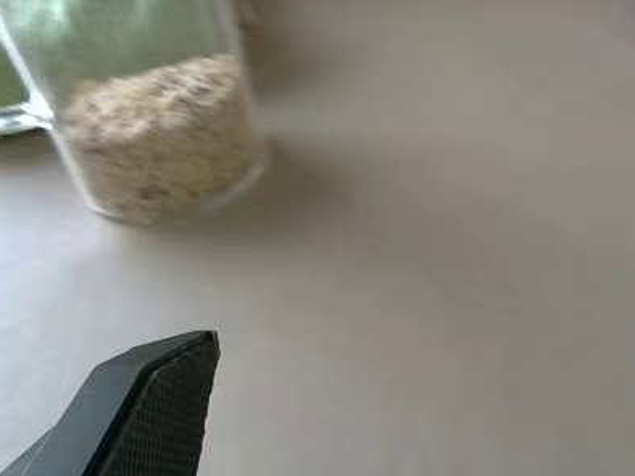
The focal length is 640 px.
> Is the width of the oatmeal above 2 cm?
yes
